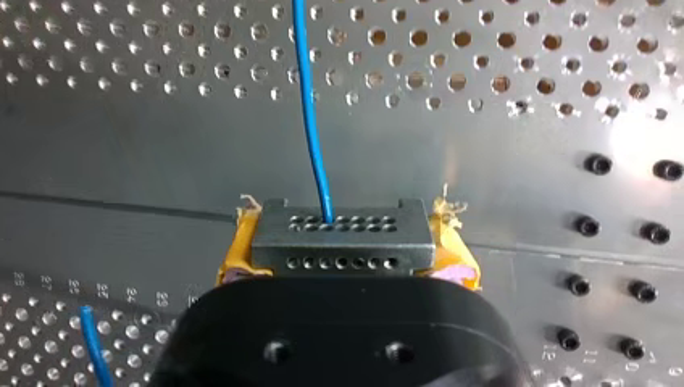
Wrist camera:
What's the depth of the grey connector at (339, 231) in this frame? No need to be exact.
Estimated at 5 inches.

Point (233, 55): more than 20 inches from the lens or not?
No.

Is it point (41, 331) or point (646, 57) that's farther from the camera?
Point (41, 331) is further.

Is point (29, 245) nearer than 19 inches to the camera or not?
Yes.

Depth of point (16, 218) from the viewer? No need to be exact.
12 inches from the camera.

